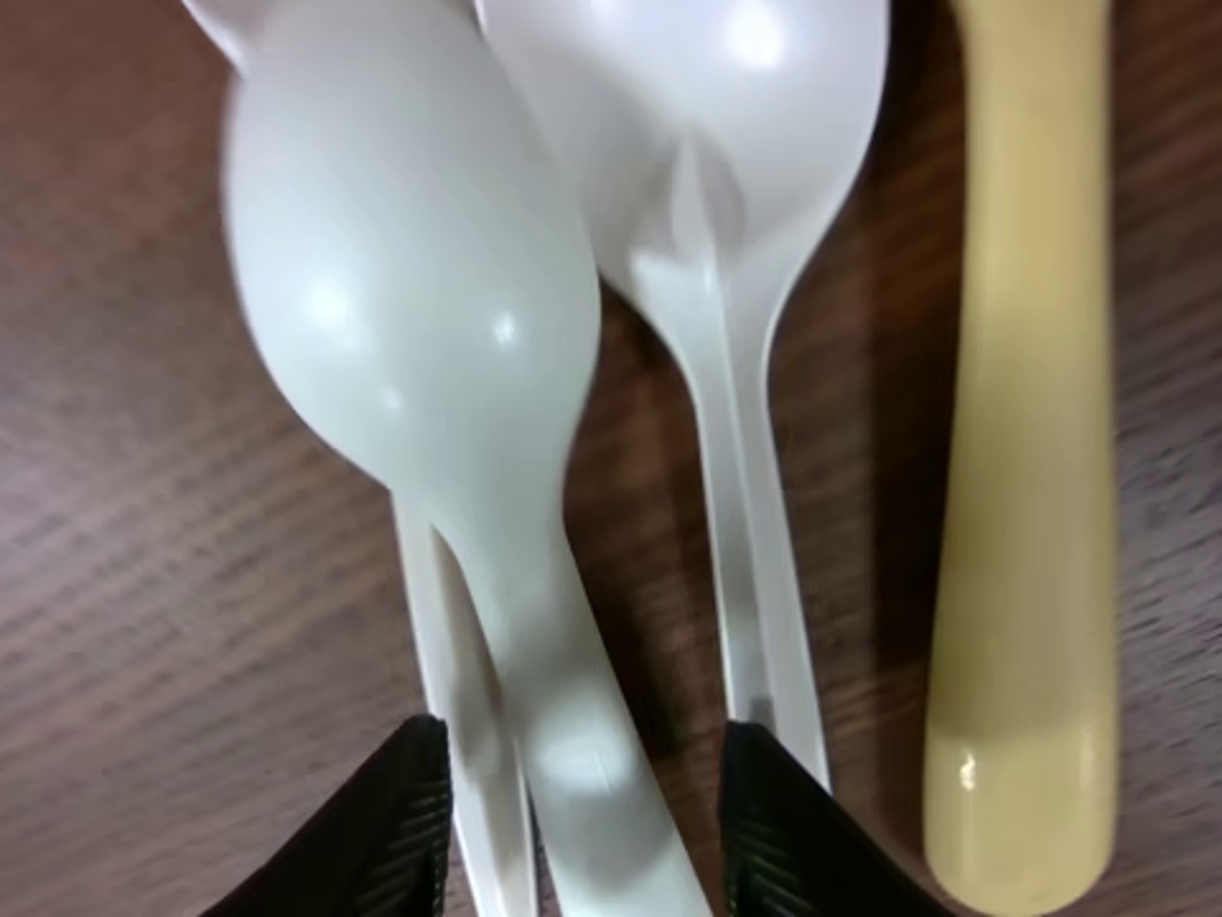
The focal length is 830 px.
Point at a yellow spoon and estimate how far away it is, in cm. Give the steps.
Location: (1024, 666)
Endpoints: (953, 457), (1113, 457)
Size in the image = 1113 − 953 = 160 px
Physical size ≈ 1.7 cm
Distance = focal length × physical size ÷ size in the image = 830 × 1.7 ÷ 160 = 8.8 cm
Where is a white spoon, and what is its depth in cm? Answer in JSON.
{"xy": [701, 98], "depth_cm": 8.2}
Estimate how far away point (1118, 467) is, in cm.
9.6
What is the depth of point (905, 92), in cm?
8.8
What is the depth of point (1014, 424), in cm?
8.8
